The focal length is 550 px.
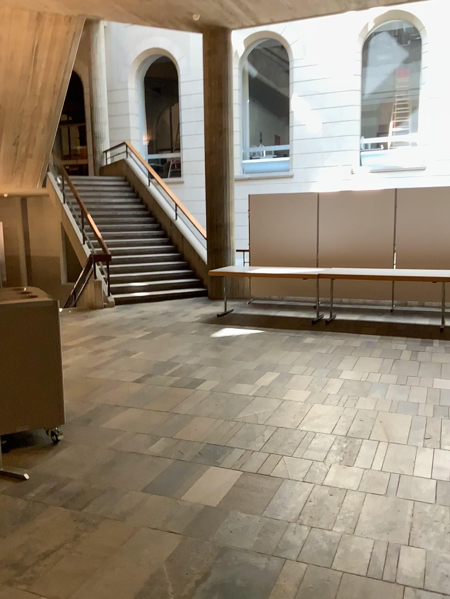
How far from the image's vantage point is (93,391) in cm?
492

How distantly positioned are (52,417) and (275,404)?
1.74 m

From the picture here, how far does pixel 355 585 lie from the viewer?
2324 mm

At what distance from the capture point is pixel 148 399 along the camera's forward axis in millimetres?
4696

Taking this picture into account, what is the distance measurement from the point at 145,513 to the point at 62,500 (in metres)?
0.50

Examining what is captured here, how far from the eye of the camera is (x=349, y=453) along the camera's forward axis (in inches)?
141

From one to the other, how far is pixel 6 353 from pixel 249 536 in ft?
6.21

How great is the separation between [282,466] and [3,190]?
3.39 metres

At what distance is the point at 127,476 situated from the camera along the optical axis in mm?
3316

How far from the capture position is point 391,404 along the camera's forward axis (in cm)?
442

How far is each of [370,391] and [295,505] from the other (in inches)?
77.9

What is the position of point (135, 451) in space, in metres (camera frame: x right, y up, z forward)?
(-0.60, -1.01, 3.68)

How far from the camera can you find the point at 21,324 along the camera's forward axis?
3624 millimetres

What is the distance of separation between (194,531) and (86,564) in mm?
535

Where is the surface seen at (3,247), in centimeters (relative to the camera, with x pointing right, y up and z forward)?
(-201, 47, 496)

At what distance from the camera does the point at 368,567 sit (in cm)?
244

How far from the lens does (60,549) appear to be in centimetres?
260

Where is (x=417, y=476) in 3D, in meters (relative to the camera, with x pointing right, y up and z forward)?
(1.12, -1.04, 3.25)
